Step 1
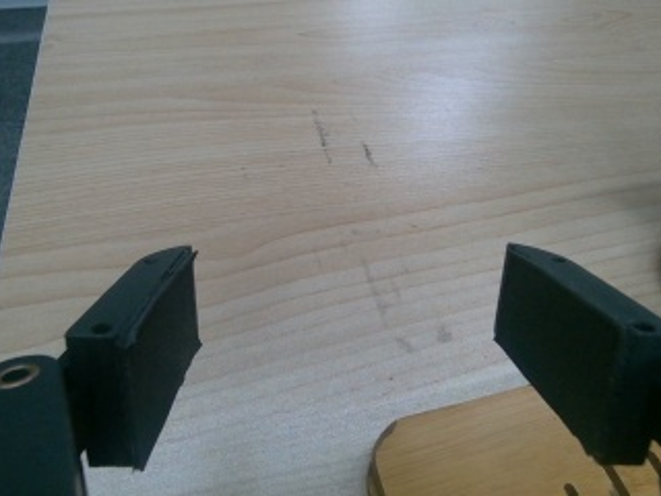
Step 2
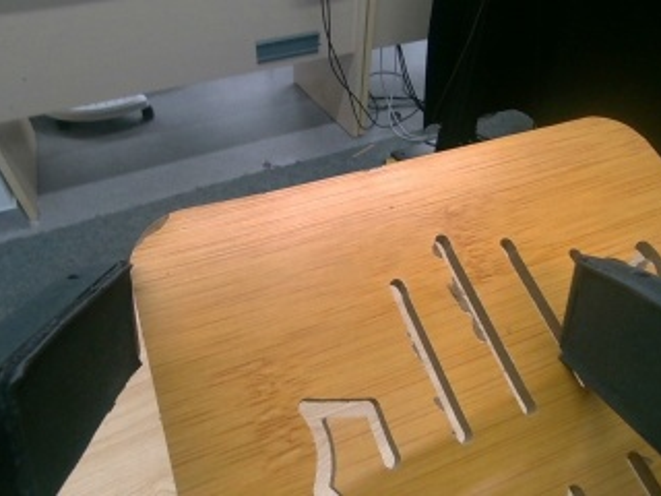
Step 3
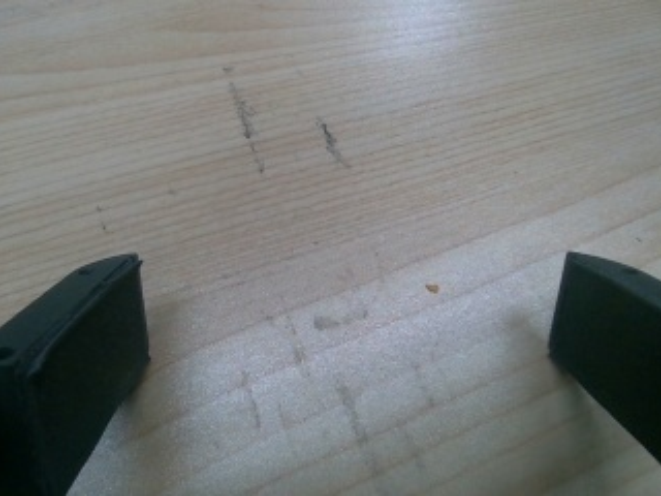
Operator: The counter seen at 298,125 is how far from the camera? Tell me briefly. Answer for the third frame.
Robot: The depth of the counter seen at 298,125 is 5.0 in.
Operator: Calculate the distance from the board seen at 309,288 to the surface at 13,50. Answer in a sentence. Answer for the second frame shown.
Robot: The Euclidean distance from the board seen at 309,288 to the surface at 13,50 measures 53.2 in.
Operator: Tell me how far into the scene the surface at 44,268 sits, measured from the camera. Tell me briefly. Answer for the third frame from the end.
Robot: The surface at 44,268 is at a depth of 6.8 in.
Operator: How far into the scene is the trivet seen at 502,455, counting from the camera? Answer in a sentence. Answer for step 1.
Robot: The camera sees the trivet seen at 502,455 at a depth of 5.4 in.
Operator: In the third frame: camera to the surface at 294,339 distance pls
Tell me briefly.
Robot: The surface at 294,339 is at a depth of 3.9 in.
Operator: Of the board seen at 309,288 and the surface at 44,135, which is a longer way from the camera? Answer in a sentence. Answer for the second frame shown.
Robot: Between the board seen at 309,288 and the surface at 44,135, the one lying at greater depth is the surface at 44,135.
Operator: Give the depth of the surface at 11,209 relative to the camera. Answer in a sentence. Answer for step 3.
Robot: From where the picture was taken, the surface at 11,209 is about 4.4 in away.
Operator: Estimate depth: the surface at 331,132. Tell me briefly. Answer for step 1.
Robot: The depth at the surface at 331,132 is 9.3 in.
